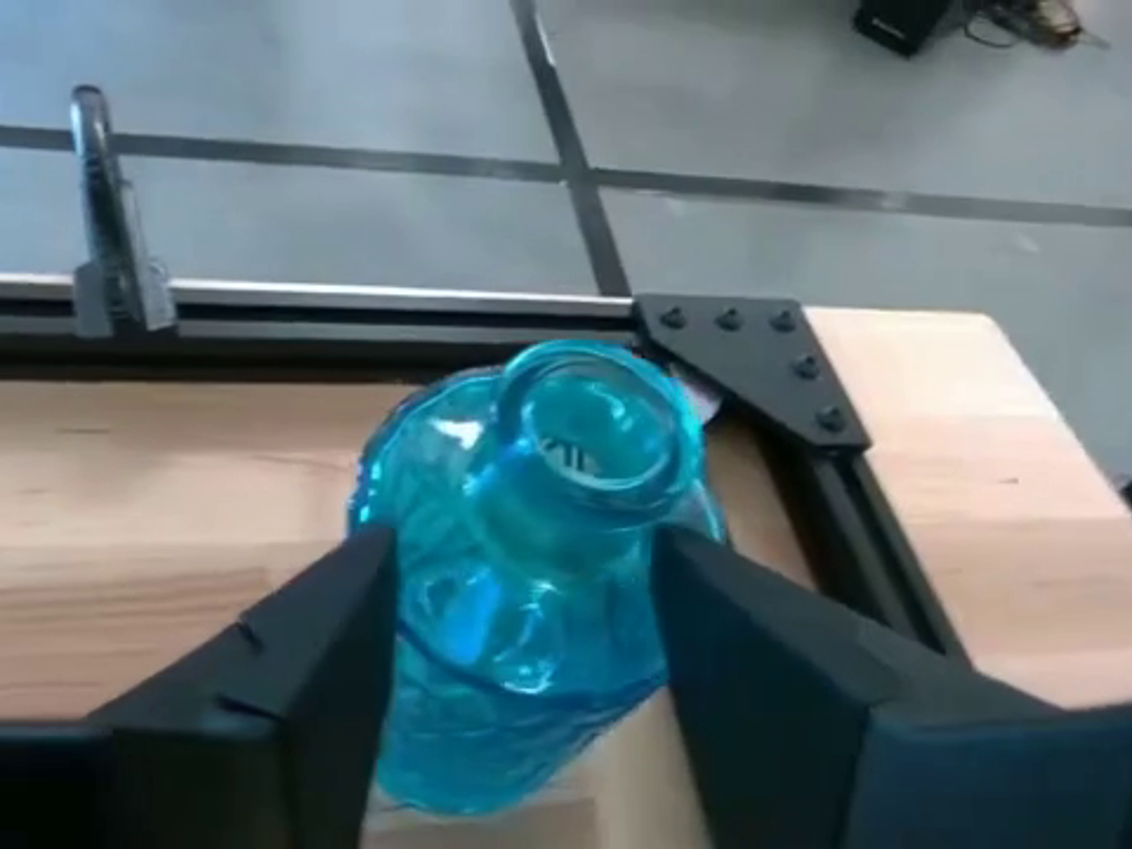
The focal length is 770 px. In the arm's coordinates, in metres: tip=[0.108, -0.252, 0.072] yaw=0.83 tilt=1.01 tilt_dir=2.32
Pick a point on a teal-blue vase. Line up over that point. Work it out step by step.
Teal-blue vase: pixel (541, 531)
Going straight down, the gripper lands at: (530, 554)
Error right in the picture ≈ -0.001 m
Error up in the picture ≈ -0.001 m
Picture right, in the arm's axes = (cos(yaw), sin(yaw)) = (cos(0.83), sin(0.83)) = (0.675, 0.738)
Picture up, in the arm's axes = (-sin(yaw), cos(yaw)) = (-0.738, 0.675)
Move = error right · picture right + error up · picture up = -0.001 · (0.675, 0.738) + (-0.001) · (-0.738, 0.675) = (0.000, -0.001) m
New position = tip + move = (0.108, -0.252) + (0.000, -0.001) = (0.108, -0.253) m
Length of the move = √(0.000² + (-0.001)²) = 0.001 m
Already lined up (within 0.02 m)? 0.001 < 0.02, so yes
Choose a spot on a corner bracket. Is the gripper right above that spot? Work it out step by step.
Corner bracket: pixel (762, 354)
Going straight down, the gripper lands at: (530, 554)
Error right in the picture ≈ 0.097 m
Error up in the picture ≈ 0.113 m
Picture right, in the arm's axes = (cos(yaw), sin(yaw)) = (cos(0.83), sin(0.83)) = (0.675, 0.738)
Picture up, in the arm's axes = (-sin(yaw), cos(yaw)) = (-0.738, 0.675)
Move = error right · picture right + error up · picture up = 0.097 · (0.675, 0.738) + 0.113 · (-0.738, 0.675) = (-0.018, 0.148) m
New position = tip + move = (0.108, -0.252) + (-0.018, 0.148) = (0.090, -0.104) m
Length of the move = √((-0.018)² + 0.148²) = 0.149 m
Lined up (within 0.02 m)? 0.149 ≥ 0.02, so no
